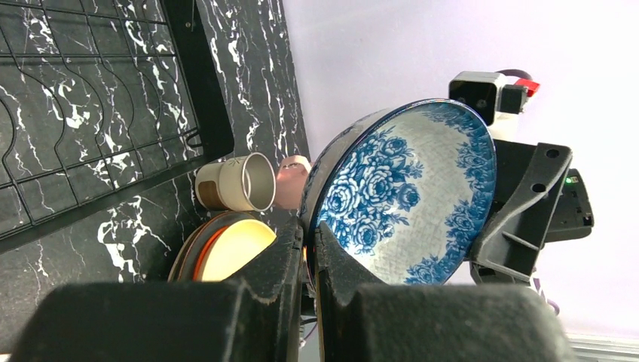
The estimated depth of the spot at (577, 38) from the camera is 23.9 inches.
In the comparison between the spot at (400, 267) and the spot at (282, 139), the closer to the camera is the spot at (400, 267).
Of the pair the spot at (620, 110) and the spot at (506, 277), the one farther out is the spot at (620, 110).
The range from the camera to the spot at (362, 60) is 29.6 inches.
